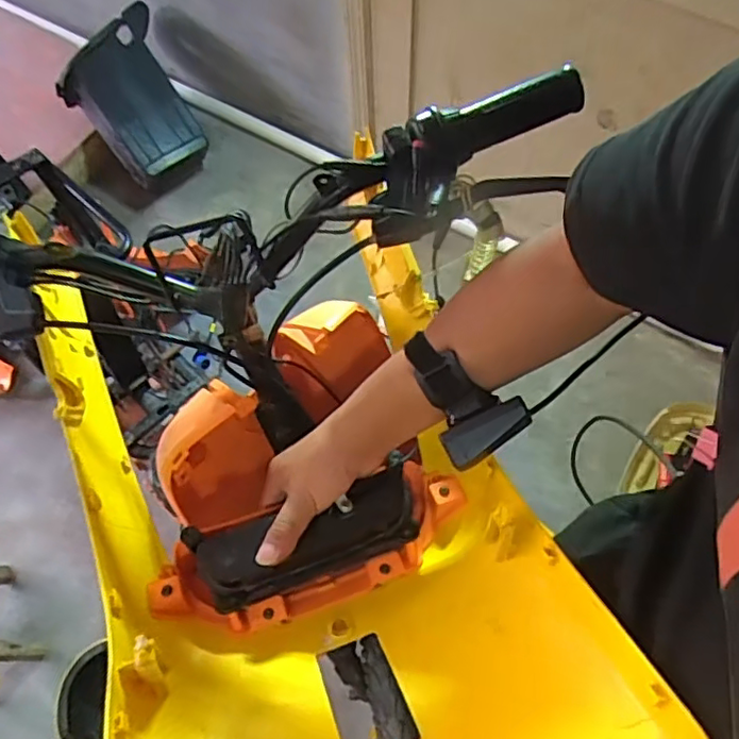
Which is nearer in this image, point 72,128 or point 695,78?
point 695,78

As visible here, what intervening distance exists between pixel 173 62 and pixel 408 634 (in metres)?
1.864

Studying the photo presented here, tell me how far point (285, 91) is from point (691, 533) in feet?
5.433

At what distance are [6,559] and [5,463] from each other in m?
0.226

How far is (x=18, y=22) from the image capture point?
1.992m

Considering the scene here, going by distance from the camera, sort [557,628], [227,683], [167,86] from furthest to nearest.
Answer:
[167,86]
[227,683]
[557,628]

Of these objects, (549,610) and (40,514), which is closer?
(549,610)

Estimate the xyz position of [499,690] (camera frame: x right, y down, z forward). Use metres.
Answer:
(0.085, 0.211, 0.428)

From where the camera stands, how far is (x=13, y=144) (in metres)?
1.781

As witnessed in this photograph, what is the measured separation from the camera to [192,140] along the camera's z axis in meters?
1.730

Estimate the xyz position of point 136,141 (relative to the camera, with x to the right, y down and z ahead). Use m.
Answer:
(-0.595, -0.582, 1.658)

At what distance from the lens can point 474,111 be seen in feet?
1.635

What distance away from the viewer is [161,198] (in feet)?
5.886

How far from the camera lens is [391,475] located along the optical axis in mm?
552

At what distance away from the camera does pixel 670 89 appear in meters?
1.224

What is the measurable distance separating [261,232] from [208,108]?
16.57 inches

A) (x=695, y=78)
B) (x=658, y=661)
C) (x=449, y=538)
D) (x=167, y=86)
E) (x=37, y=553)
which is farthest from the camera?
(x=167, y=86)

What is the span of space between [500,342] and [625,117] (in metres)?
1.027

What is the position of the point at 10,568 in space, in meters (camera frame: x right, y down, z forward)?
(-0.774, 0.428, 1.398)

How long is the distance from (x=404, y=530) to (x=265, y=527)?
0.381 ft

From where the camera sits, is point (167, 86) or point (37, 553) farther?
point (167, 86)

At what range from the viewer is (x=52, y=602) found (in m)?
1.383

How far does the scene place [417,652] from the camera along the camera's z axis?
480mm
